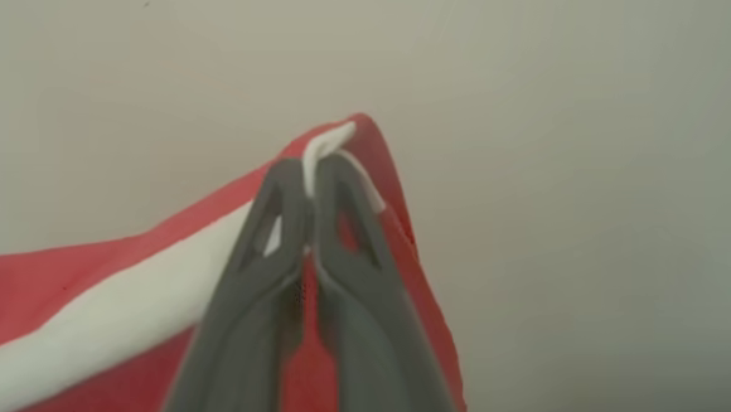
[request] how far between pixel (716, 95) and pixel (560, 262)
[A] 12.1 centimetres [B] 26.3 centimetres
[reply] [A]
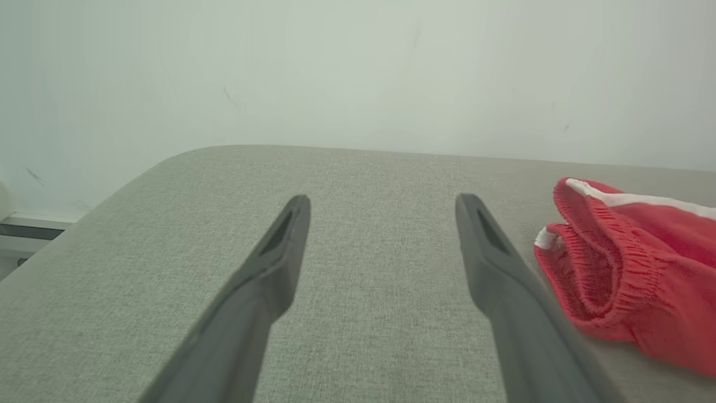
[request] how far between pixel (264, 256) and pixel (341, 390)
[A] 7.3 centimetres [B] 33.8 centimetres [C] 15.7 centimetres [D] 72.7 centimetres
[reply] [C]
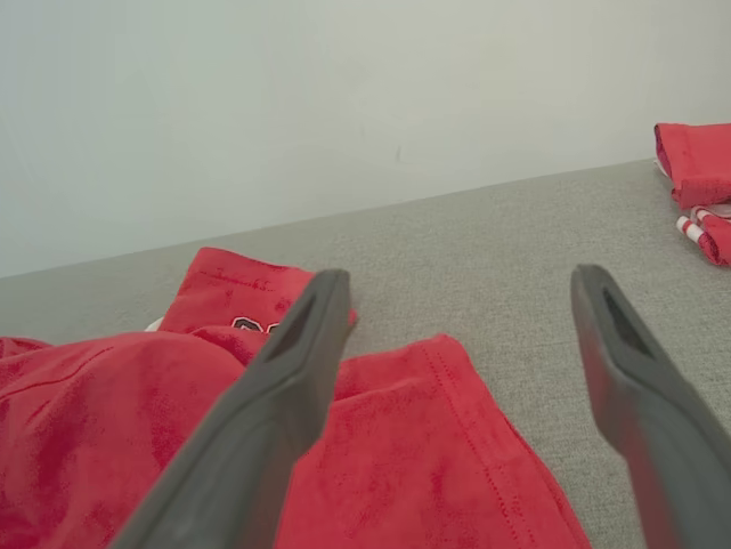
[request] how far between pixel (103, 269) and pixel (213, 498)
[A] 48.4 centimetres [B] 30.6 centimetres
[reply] [A]
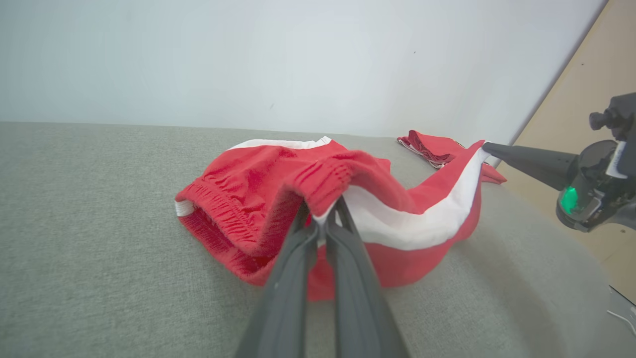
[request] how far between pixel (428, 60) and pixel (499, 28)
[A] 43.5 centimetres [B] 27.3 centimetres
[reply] [B]
